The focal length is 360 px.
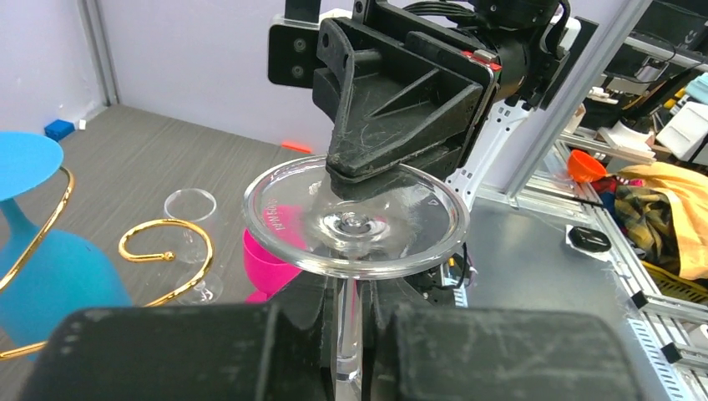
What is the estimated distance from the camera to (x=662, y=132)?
10.601 feet

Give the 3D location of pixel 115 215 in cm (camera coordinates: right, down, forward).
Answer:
(-40.9, 2.5, 61.4)

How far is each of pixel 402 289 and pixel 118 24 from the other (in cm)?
93.5

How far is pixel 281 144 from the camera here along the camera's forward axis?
0.913m

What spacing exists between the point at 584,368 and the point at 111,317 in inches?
1.68

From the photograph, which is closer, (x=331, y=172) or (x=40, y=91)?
(x=331, y=172)

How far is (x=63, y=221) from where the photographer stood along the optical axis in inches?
23.02

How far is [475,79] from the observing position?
6.55 inches

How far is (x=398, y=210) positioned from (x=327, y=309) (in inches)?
1.75

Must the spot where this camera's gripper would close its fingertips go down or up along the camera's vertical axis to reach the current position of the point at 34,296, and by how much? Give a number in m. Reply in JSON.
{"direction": "down", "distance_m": 0.049}

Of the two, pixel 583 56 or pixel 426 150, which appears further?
pixel 583 56

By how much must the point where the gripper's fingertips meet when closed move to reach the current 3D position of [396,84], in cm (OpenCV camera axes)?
(2.5, -7.8, 3.6)

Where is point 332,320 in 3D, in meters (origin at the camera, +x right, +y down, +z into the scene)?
(-0.005, 0.030, 0.092)

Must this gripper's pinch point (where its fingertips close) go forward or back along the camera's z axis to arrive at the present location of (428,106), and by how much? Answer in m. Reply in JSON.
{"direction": "forward", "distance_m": 0.023}

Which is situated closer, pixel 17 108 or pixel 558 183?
pixel 17 108

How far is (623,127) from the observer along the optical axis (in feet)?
4.067

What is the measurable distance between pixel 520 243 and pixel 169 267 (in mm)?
705

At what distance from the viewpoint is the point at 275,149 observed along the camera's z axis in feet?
2.826

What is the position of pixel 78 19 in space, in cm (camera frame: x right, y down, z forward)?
(-56.2, -37.1, 72.8)

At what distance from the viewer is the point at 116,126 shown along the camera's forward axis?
31.25 inches

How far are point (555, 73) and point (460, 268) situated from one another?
478 mm

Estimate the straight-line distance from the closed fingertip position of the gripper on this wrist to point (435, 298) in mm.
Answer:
525

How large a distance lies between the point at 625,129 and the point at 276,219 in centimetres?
151.4

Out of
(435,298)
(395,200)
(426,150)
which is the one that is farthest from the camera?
(435,298)

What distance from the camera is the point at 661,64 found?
0.835 metres

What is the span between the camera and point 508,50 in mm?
238

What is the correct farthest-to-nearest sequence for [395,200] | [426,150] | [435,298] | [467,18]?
[435,298], [467,18], [426,150], [395,200]
